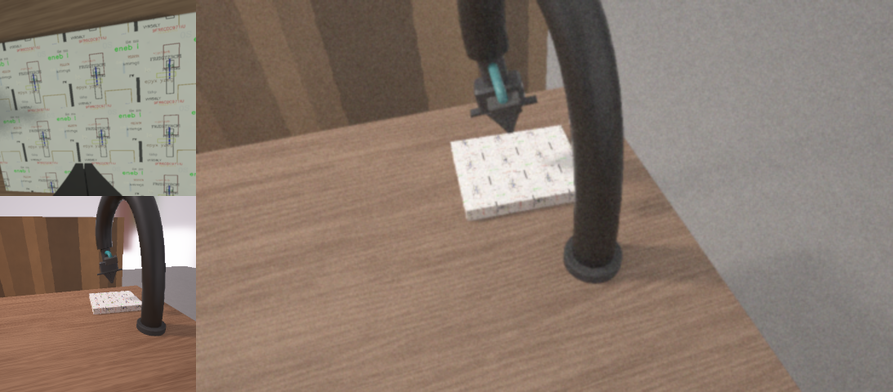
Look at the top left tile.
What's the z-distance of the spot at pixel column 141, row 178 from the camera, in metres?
approximately 0.188 metres
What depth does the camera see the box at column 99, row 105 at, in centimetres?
approximately 17.2 centimetres
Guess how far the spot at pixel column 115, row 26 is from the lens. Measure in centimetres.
approximately 15.4 centimetres
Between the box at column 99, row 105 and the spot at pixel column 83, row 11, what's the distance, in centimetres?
approximately 9.6 centimetres
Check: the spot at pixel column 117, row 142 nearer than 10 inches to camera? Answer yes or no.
yes
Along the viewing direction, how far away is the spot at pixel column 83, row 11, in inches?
approximately 6.9 inches
